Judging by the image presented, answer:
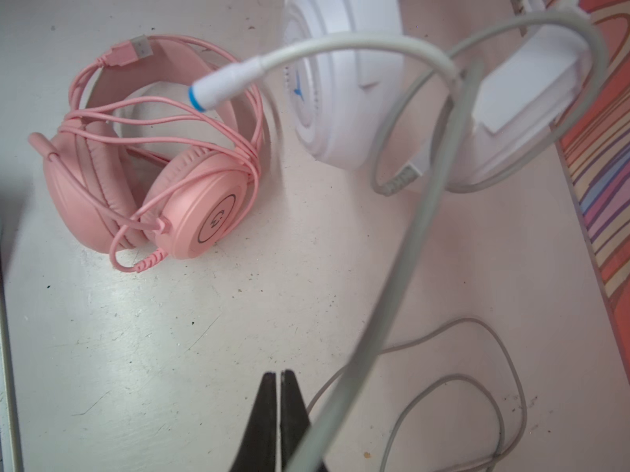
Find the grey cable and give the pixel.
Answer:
(399, 262)

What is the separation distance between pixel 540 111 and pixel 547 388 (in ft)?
1.290

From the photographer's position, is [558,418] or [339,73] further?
[558,418]

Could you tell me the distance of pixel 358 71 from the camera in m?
0.110

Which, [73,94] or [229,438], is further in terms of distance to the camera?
[229,438]

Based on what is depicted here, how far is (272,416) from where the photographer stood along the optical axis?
0.070 metres

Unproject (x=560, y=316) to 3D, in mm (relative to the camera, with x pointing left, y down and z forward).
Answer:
(-319, 99, 400)

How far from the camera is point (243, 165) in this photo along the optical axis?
0.770 feet

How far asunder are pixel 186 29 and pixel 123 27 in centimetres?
7.0

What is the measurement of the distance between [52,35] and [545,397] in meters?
0.709

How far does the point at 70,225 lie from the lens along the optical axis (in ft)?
0.562

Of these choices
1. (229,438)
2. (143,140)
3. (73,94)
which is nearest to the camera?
(143,140)

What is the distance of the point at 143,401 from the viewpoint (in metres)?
0.242

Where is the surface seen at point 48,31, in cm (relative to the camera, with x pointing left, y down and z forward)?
(29.4, -21.3, 25.3)

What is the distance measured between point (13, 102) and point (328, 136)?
1.142 ft

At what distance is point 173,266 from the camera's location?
0.264m

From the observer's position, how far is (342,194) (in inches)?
12.99

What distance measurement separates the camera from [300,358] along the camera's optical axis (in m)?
0.292
